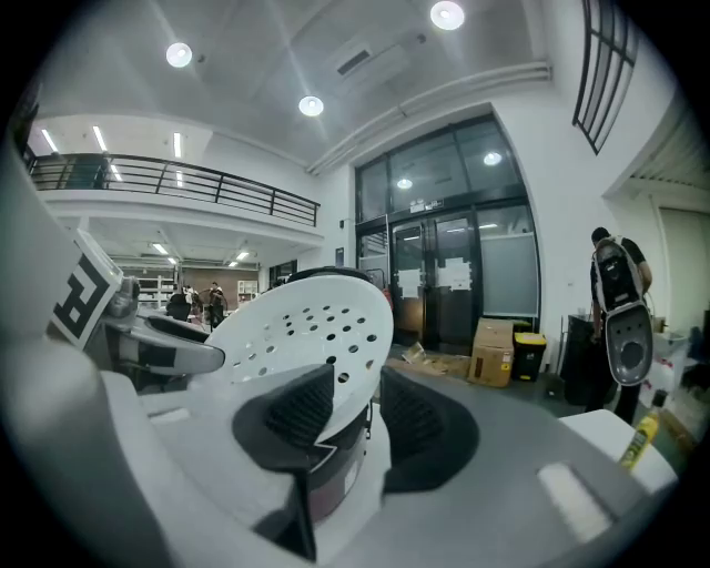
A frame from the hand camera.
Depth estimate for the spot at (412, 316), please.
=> Somewhere near 300.8 cm.
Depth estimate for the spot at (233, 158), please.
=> Somewhere near 272.5 cm.
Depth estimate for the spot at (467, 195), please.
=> Somewhere near 227.1 cm.
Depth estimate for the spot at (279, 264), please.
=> Somewhere near 640.6 cm.
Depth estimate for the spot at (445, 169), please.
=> Somewhere near 254.6 cm.
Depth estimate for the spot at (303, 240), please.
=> Somewhere near 392.2 cm.
